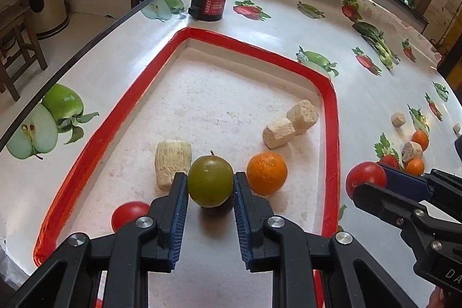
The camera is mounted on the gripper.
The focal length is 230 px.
object width the green fruit @ (211, 174): 24 mm
the red tomato @ (131, 210) range from camera: 136 mm
